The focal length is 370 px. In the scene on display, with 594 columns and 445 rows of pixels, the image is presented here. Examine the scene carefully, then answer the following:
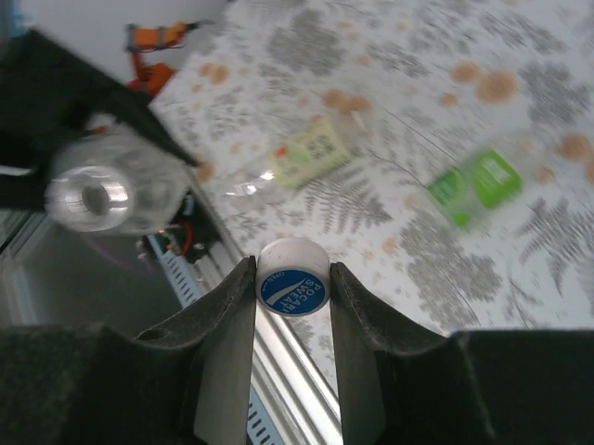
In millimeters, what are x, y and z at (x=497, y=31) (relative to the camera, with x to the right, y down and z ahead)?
(238, -227, 432)

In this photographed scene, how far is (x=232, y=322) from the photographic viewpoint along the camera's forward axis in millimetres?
83

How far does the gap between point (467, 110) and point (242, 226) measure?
33.8 centimetres

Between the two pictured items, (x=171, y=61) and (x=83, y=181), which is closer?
(x=83, y=181)

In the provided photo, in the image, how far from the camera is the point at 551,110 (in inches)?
15.20

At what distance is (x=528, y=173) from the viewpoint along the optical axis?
1.258ft

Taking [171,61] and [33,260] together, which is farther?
[33,260]

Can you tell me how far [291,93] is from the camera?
1.840 ft

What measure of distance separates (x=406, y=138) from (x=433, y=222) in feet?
0.370

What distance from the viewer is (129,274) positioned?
0.649m

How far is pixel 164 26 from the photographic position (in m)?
0.701

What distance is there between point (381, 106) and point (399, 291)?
0.795ft

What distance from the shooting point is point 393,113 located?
0.472 metres

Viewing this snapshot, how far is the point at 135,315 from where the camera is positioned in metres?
0.620

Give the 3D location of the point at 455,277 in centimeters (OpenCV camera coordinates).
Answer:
(17.0, 6.2, 39.6)

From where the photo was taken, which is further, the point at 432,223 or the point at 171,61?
the point at 171,61

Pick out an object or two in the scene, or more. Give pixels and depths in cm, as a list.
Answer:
- white bottle cap (292, 287): 13.8 cm
- yellow-green label (316, 148): 45.4 cm
- bright green label (473, 185): 35.3 cm

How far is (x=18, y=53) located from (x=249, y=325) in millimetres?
212
